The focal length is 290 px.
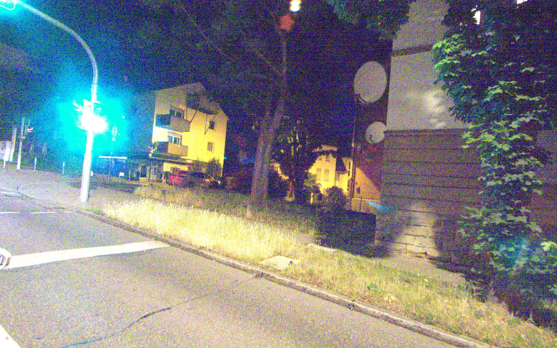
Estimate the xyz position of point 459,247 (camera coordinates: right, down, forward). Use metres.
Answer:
(3.97, 1.40, 6.33)

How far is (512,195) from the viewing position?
12.6 feet

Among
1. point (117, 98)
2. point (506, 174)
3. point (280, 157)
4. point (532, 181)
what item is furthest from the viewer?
point (117, 98)

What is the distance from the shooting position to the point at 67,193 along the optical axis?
35.9 feet

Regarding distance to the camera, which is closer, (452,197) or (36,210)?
(452,197)

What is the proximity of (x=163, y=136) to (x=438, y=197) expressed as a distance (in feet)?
94.8

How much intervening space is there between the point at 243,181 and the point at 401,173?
14.6 meters

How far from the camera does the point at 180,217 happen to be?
719 cm

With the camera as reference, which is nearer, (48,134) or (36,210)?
(36,210)

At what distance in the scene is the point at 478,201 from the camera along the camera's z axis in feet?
20.5

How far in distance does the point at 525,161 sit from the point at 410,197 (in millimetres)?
3430

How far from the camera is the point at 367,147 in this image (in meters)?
21.3

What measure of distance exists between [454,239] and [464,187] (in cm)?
114

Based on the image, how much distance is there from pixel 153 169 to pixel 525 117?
3206 cm

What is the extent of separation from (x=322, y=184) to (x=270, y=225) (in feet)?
110

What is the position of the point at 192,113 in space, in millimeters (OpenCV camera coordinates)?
(-10157, -7641, 33385)

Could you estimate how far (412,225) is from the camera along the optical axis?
271 inches

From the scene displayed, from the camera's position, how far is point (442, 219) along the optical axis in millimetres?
6566

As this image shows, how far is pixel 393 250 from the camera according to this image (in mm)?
7057

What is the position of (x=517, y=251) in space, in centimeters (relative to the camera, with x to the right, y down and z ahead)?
(307, 87, 369)

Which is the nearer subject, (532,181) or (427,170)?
(532,181)

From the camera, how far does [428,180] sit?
22.3 feet

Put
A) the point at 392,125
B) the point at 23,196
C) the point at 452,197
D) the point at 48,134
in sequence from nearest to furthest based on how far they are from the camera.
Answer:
the point at 452,197, the point at 392,125, the point at 23,196, the point at 48,134
